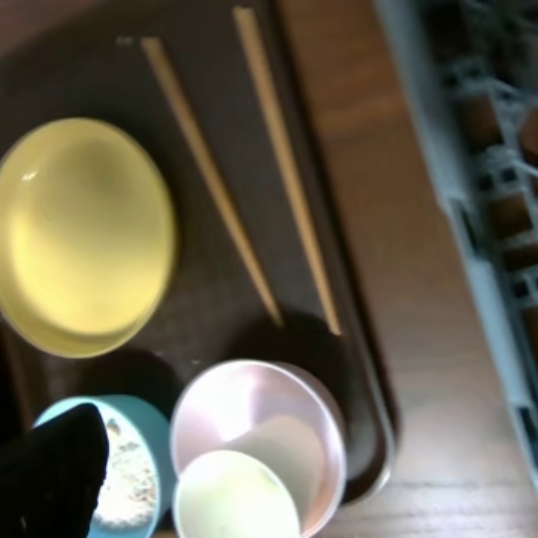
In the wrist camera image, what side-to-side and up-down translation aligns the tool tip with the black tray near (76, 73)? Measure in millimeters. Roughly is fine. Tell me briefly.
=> 211 mm left and 51 mm up in the gripper frame.
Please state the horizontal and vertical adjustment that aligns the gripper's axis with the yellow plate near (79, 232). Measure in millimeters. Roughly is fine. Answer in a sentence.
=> The sideways and vertical offset from the gripper's axis to the yellow plate near (79, 232) is 208 mm left and 67 mm down.
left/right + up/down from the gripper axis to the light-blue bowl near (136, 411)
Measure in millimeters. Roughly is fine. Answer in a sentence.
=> The in-plane displacement from the gripper axis to the light-blue bowl near (136, 411) amounts to 146 mm left and 174 mm down.
